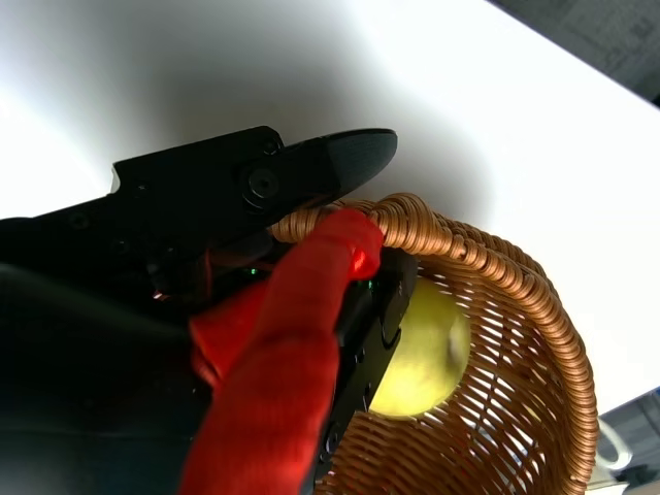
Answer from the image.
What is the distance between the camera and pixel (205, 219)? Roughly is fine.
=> That's 3 inches.
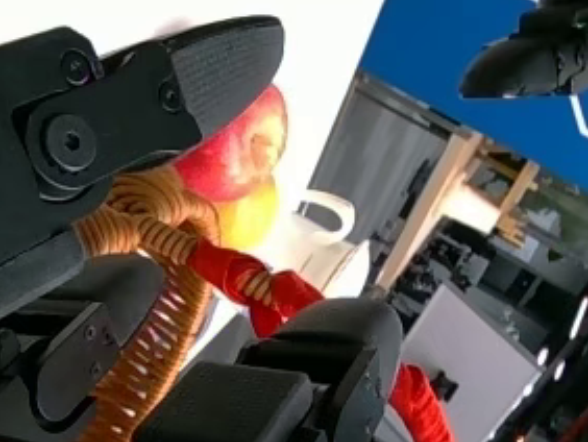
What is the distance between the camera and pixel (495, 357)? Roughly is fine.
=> That's 72 inches.
